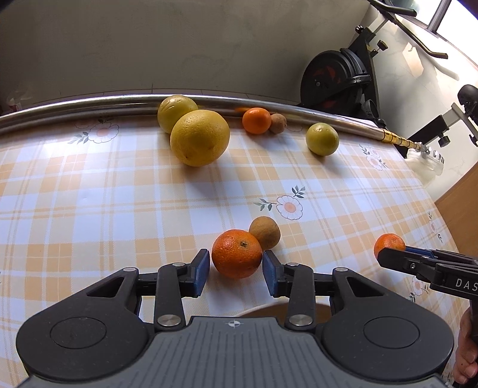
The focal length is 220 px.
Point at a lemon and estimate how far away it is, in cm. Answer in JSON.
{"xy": [200, 135], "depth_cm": 18.8}
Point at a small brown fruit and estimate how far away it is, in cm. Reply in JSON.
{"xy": [279, 121], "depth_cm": 28.2}
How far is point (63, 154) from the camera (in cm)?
18.9
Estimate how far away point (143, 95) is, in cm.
23.8
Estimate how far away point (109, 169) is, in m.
0.197
